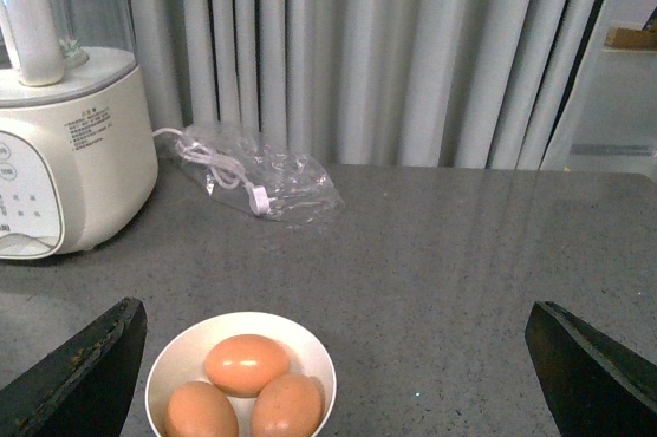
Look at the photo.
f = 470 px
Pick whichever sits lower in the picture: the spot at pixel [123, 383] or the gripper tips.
The spot at pixel [123, 383] is lower in the picture.
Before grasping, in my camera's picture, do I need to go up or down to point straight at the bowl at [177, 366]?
Go down.
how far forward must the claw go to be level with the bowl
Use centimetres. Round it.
That'd be 15 cm.
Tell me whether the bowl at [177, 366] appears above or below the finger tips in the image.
The bowl at [177, 366] appears below the finger tips in the image.
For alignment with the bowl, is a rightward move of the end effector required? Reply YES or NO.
NO
